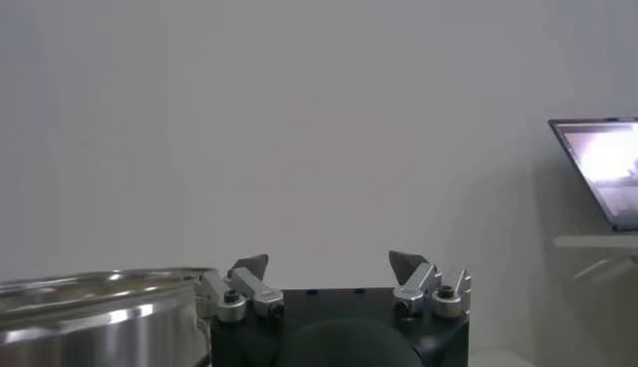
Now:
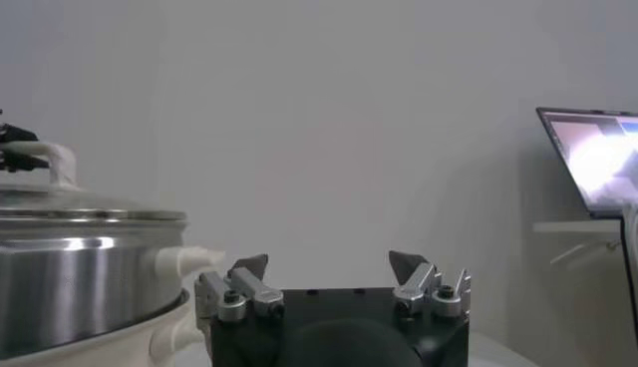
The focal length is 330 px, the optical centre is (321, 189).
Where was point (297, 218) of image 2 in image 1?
[315, 243]
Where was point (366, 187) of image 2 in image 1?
[381, 209]
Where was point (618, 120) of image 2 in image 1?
[633, 126]
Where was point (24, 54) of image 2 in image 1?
[47, 99]
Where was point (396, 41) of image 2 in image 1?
[402, 62]
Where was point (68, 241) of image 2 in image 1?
[113, 311]
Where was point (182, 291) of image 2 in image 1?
hidden
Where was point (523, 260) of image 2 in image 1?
[545, 274]
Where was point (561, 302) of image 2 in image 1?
[588, 315]
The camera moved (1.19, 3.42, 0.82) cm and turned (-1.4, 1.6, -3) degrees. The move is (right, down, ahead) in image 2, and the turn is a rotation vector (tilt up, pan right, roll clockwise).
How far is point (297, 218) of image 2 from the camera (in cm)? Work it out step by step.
In image 1: (315, 243)
Lens distortion: small
Corrected for the turn = (315, 243) rotated by (1.4, -1.6, 3) degrees = (303, 234)
Disparity in y = 234 - 218 = 16 px
Pixels from centre = 234 - 189 = 45 px
Depth = (focal length * move down - pixels from centre * move ahead) / disparity = (330 * 3.42 - 45 * 0.82) / 16 = (1128.6 - 36.9) / 16 = 1091.7 / 16 = 68.2 cm
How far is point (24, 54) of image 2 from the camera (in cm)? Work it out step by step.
In image 1: (47, 99)
Lens distortion: small
Corrected for the turn = (47, 99) rotated by (1.4, -1.6, 3) degrees = (34, 73)
Disparity in y = 73 - 54 = 19 px
Pixels from centre = 73 - 189 = -116 px
Depth = (focal length * move down - pixels from centre * move ahead) / disparity = (330 * 3.42 - (-116) * 0.82) / 19 = (1128.6 - (-95.12)) / 19 = 1223.72 / 19 = 64.4 cm
